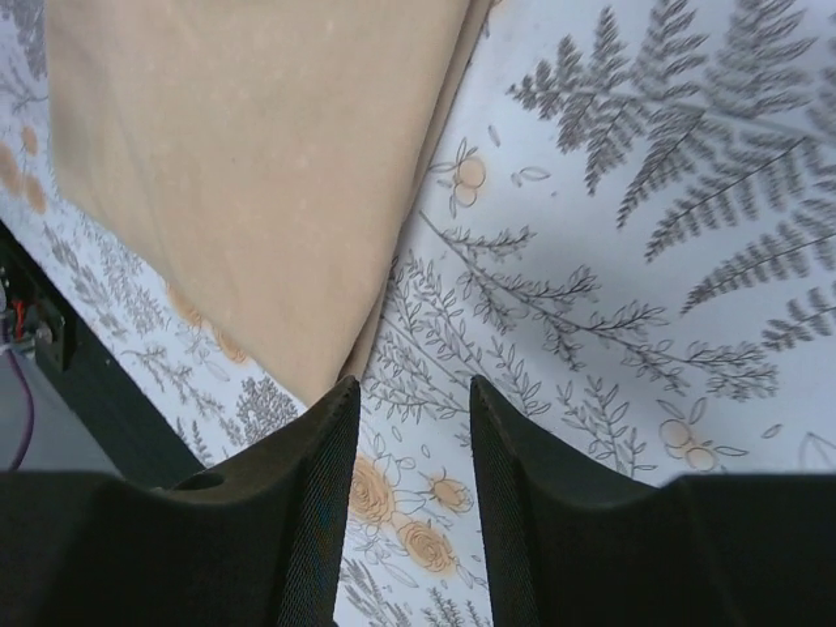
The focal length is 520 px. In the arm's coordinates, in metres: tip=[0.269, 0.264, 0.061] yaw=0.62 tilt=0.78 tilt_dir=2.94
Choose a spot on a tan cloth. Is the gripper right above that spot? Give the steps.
Tan cloth: pixel (244, 137)
Going straight down, the gripper lands at: (487, 337)
Offset right in the picture ≈ -0.095 m
Offset up in the picture ≈ 0.068 m
Picture right, in the arm's axes = (cos(yaw), sin(yaw)) = (cos(0.62), sin(0.62)) = (0.814, 0.581)
Picture up, in the arm's axes = (-sin(yaw), cos(yaw)) = (-0.581, 0.814)
Move = offset right × picture right + offset up × picture up = -0.095 × (0.814, 0.581) + 0.068 × (-0.581, 0.814) = (-0.117, 0.000) m
Target = tip + move = (0.269, 0.264) + (-0.117, 0.000) = (0.152, 0.264) m
Length of the move = √((-0.117)² + 0.000²) = 0.117 m
Lined up (within 0.02 m)? 0.117 ≥ 0.02, so no
